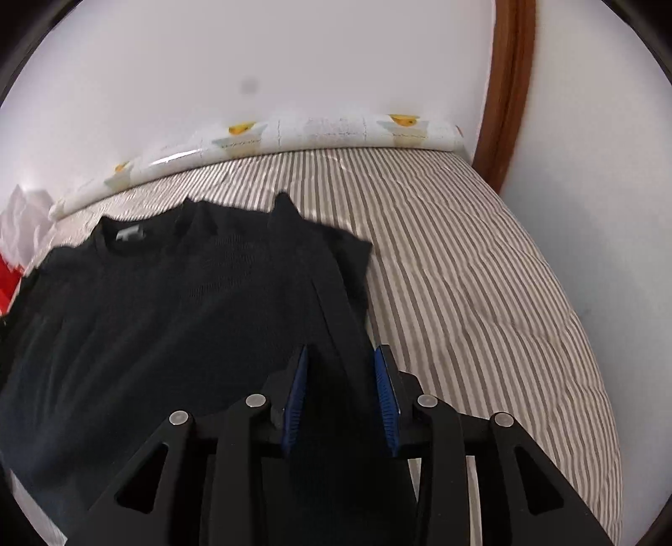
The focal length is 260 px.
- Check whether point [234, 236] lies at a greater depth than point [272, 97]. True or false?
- False
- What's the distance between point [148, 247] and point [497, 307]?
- 32.3 centimetres
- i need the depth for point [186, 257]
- 19.2 centimetres
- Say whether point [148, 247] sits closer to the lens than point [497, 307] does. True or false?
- False
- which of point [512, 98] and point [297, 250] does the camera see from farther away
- Point [512, 98]
